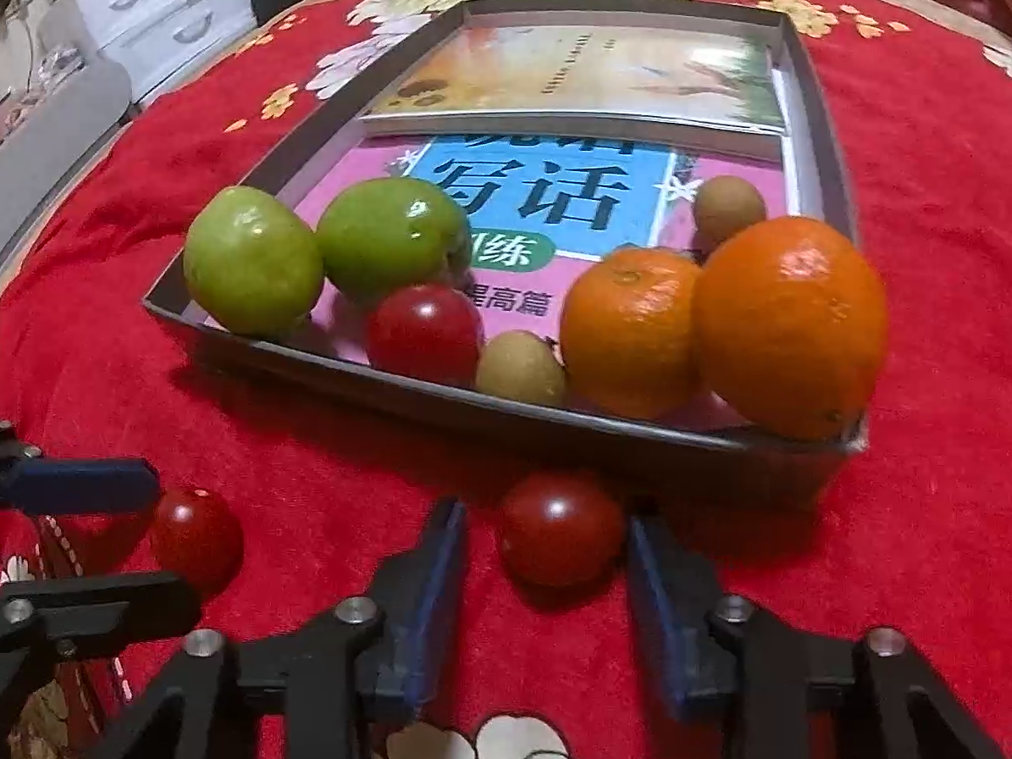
The gripper is over the red tomato at pixel (560, 523) and must go to the green fruit at pixel (249, 263). Which way across the image should it move, left or right?
left
Suppose the lens faces south horizontally: is the green fruit at pixel (249, 263) more to the west or east of the image centre?
east
